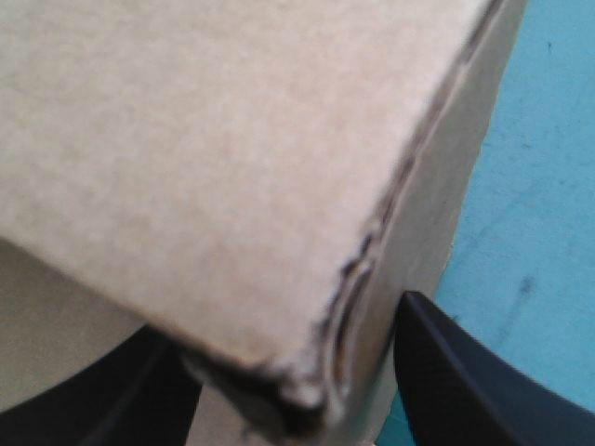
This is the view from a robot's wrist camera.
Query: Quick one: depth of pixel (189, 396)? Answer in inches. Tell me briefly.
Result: The distance from the camera to pixel (189, 396) is 4.1 inches.
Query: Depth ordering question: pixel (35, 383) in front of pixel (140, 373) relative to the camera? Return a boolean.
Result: False
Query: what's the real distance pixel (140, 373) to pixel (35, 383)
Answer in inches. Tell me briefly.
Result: Going straight from pixel (140, 373) to pixel (35, 383) covers 8.8 inches.
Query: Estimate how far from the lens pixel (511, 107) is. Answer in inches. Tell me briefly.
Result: The camera is separated from pixel (511, 107) by 10.3 inches.
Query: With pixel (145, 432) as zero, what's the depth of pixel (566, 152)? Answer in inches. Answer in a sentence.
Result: The depth of pixel (566, 152) exceeds that of pixel (145, 432) by 6.7 inches.
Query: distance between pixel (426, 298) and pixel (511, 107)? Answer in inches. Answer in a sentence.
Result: In the real scene, pixel (426, 298) and pixel (511, 107) are separated by 7.5 inches, point to point.
